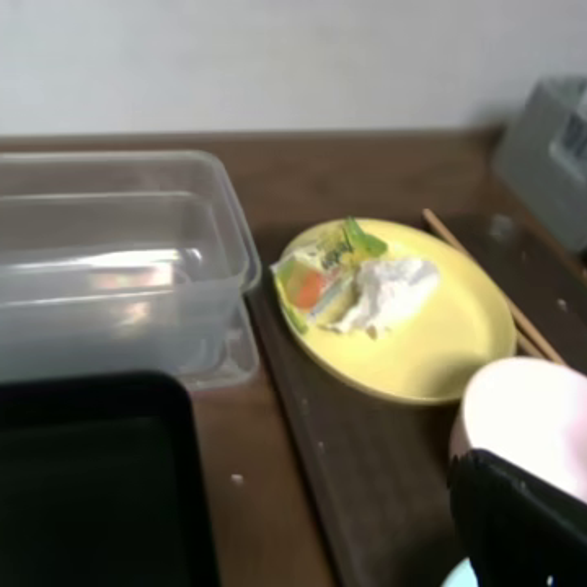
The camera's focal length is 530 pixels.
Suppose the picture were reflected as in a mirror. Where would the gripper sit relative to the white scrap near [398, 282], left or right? Right.
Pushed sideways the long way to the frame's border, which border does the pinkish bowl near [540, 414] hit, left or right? Left.
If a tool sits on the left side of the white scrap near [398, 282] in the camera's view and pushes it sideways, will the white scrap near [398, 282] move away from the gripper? Yes.
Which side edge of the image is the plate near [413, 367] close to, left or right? Right.
